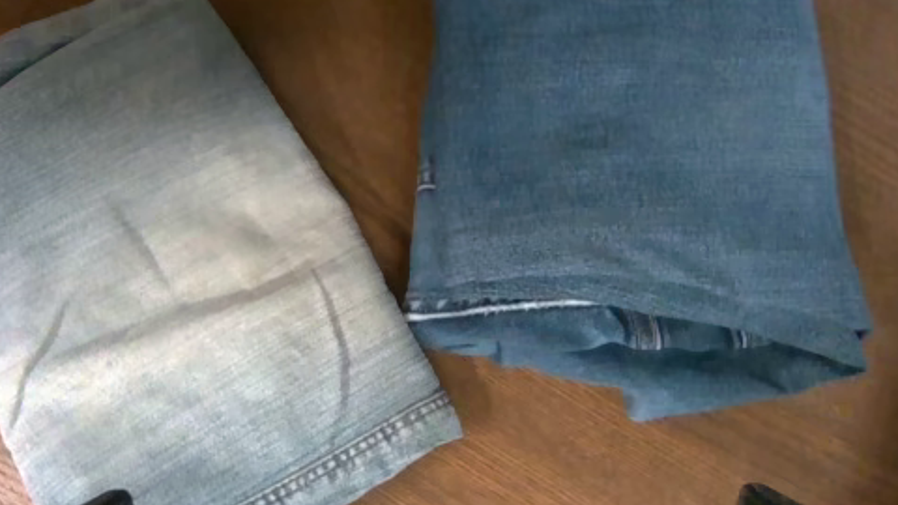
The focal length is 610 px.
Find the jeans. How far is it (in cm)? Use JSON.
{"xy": [204, 369], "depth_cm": 24.6}
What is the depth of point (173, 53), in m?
0.266
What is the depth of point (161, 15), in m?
0.268
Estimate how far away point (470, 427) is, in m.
0.288
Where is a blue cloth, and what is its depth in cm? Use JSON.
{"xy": [633, 266], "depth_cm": 24.1}
